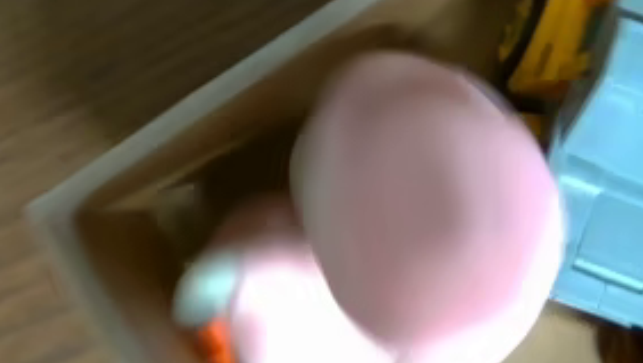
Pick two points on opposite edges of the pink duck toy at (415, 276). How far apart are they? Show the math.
Real span ~ 5.4 cm
Edge pixels: (293, 184), (511, 349)
Span in the image = sqrt((511 - 293)**2 + (349 - 184)**2) = 273 px
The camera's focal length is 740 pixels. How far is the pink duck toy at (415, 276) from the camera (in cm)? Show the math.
Depth = focal length * real span / span in the image = 740 * 5.4 / 273 = 14.6 cm
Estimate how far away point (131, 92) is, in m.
0.246
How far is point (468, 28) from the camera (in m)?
0.239
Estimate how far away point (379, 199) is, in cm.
14.5
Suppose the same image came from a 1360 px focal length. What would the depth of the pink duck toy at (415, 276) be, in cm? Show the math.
Depth = focal length * real span / span in the image = 1360 * 5.4 / 273 = 26.9 cm
